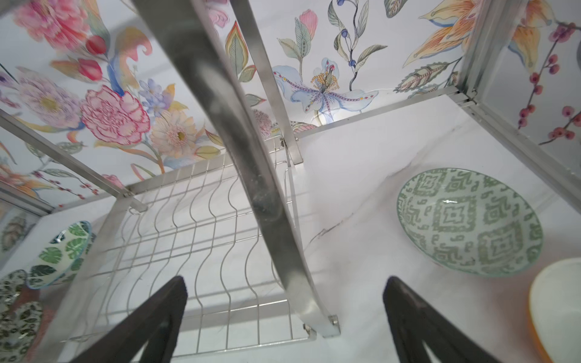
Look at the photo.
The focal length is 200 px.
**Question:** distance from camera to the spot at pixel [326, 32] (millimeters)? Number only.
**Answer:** 376

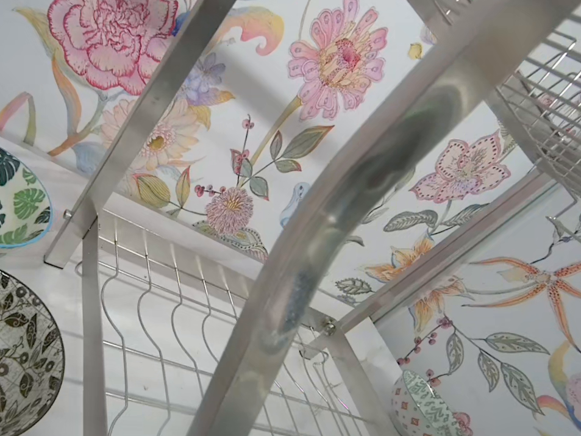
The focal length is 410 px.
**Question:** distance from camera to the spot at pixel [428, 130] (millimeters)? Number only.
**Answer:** 133

